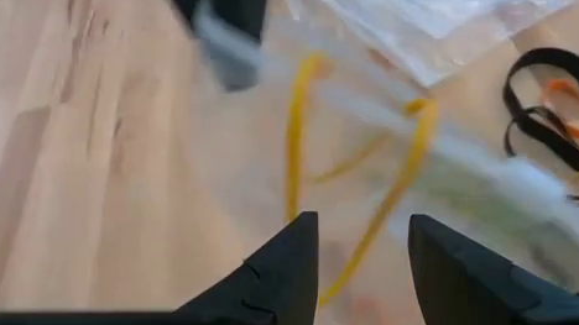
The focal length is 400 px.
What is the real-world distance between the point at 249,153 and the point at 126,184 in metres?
0.087

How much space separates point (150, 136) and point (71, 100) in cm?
9.0

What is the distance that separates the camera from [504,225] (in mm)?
214

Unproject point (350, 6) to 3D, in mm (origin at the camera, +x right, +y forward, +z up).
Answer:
(52, 337, 132)

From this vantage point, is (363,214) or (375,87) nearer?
(363,214)

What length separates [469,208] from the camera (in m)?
0.224

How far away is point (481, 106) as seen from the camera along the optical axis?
259mm

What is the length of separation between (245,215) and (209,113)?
9.3cm

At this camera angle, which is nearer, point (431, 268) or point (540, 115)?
point (431, 268)

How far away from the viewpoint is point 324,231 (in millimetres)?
237

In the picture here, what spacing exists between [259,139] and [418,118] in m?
0.111

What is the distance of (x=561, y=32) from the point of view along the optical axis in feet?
0.918

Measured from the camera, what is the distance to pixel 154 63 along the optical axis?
34.9cm

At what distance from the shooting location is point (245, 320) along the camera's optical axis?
0.181 ft

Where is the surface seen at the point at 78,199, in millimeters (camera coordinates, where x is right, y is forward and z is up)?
(-142, 287, -25)

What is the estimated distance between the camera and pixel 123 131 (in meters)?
0.314
